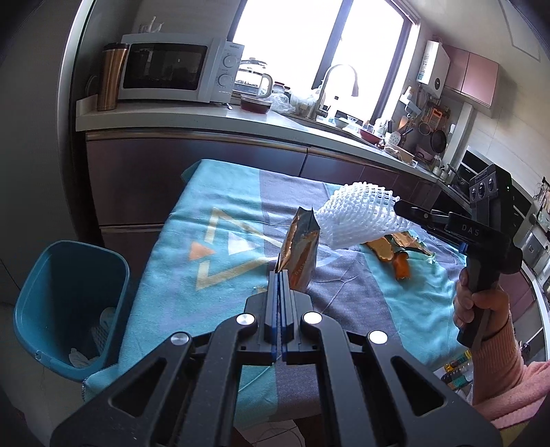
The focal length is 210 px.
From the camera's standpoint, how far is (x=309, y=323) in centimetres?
7.5

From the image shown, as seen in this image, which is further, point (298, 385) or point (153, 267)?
point (153, 267)

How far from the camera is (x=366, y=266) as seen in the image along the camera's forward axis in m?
0.306

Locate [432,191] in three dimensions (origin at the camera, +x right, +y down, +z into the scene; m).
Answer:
(1.278, -0.258, 1.387)

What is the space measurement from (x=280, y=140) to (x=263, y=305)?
638 mm

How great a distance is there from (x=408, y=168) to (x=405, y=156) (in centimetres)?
9.3

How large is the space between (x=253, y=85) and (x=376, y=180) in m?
0.769

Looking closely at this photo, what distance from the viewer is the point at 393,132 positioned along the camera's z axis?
1484 mm

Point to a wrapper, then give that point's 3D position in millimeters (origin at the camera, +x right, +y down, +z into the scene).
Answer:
(302,254), at (19, 23, 155)

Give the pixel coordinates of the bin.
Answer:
(65,302)

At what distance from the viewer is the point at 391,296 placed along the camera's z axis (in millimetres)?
265

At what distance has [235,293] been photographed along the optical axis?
0.677ft

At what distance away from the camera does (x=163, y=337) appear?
14.2cm

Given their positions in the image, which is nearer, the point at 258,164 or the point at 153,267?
the point at 153,267

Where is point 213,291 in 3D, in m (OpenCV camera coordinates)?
(-0.063, 0.069, 0.199)

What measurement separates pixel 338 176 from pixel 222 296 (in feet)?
2.507

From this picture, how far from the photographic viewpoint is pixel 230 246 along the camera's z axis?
0.258 meters

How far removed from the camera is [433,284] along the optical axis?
31.6cm

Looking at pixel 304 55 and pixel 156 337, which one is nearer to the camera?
pixel 156 337
